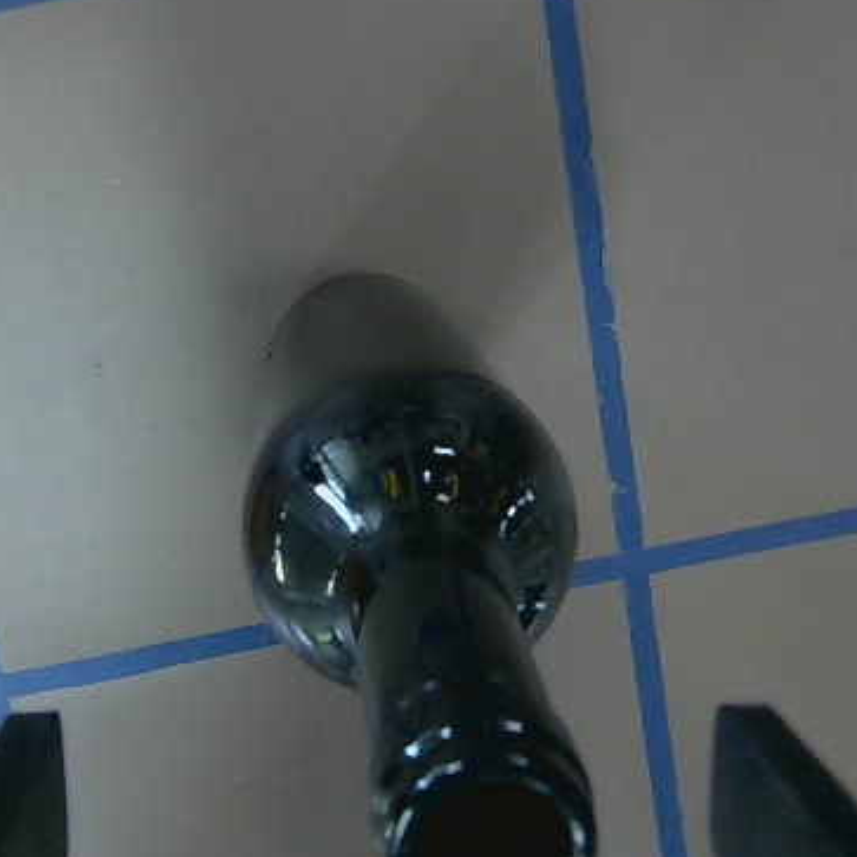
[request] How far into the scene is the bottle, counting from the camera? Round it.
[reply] approximately 21 cm
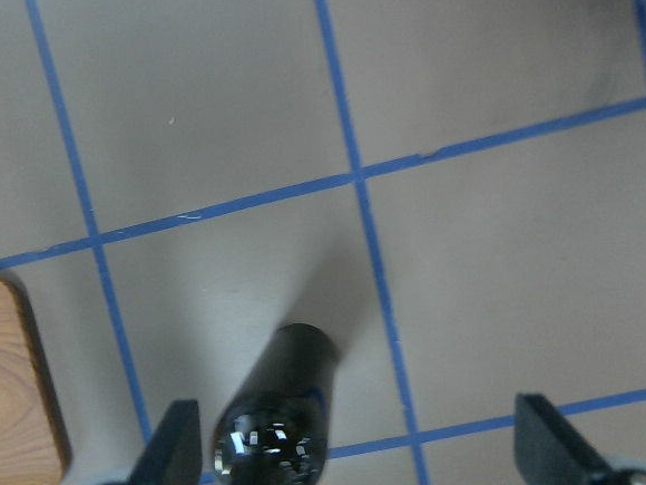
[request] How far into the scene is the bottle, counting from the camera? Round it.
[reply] approximately 30 cm
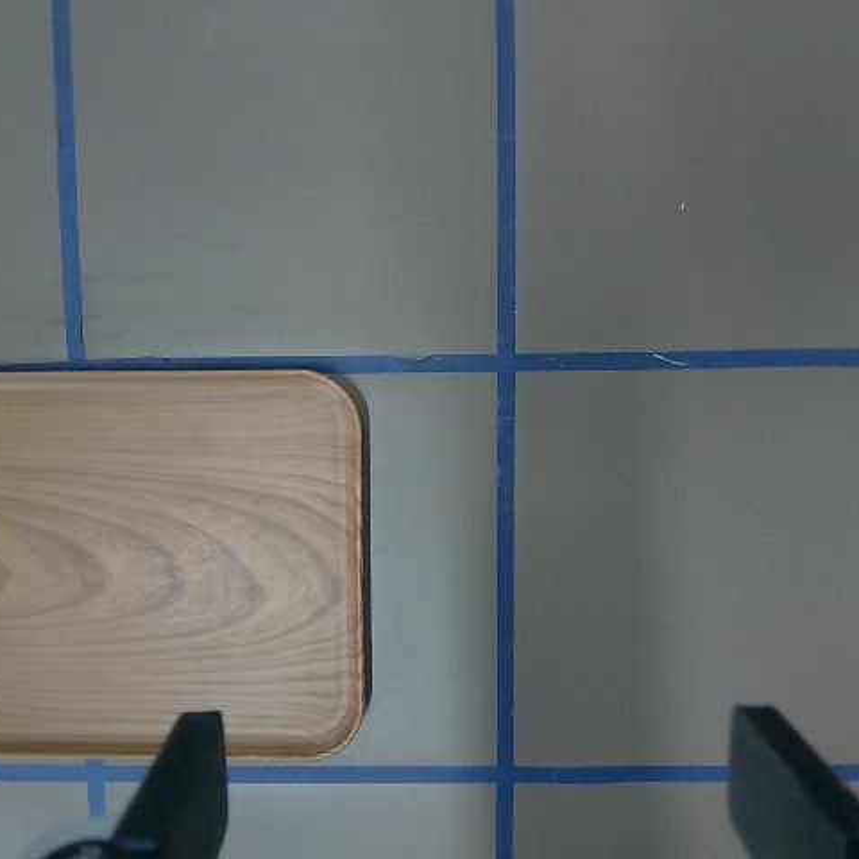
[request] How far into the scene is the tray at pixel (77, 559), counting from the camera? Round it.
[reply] approximately 48 cm
